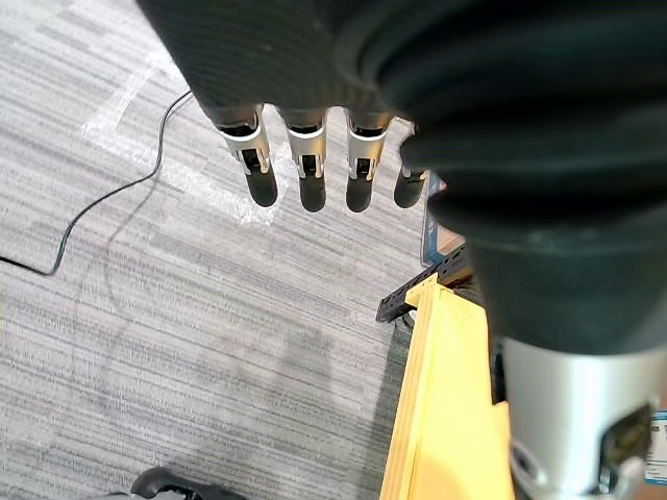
Of the spot at 172,428 and the spot at 235,107, the one with the larger depth is the spot at 172,428.
The spot at 77,99 sits 0.66 m from the camera.
The direct distance between the spot at 77,99 and the spot at 172,428 works out to 0.68 m.
Depth-wise, of the spot at 306,242 and the spot at 449,391, the nearer is the spot at 449,391.
Measured in 3D, the distance from the spot at 175,302 to the spot at 449,391 is 0.46 m.
Measured in 3D, the distance from the spot at 87,246 to the spot at 235,107 is 0.62 m.
The distance between the lens and the spot at 87,246 is 0.55 m.
The spot at 175,302 sits 0.55 m from the camera.
